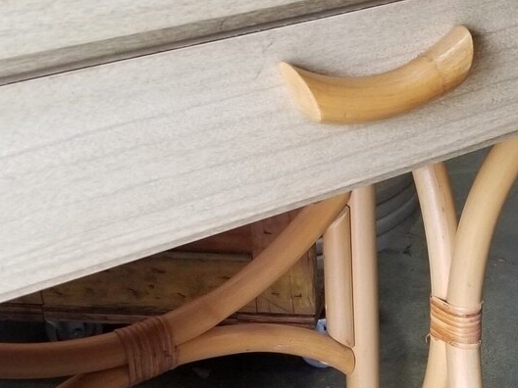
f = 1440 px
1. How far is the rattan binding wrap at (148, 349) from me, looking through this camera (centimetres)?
About 157.5 cm.
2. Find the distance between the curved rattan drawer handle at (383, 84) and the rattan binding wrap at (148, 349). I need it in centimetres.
They're about 58.2 cm apart.
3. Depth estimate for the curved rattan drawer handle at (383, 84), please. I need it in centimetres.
Roughly 110.4 cm from the viewpoint.
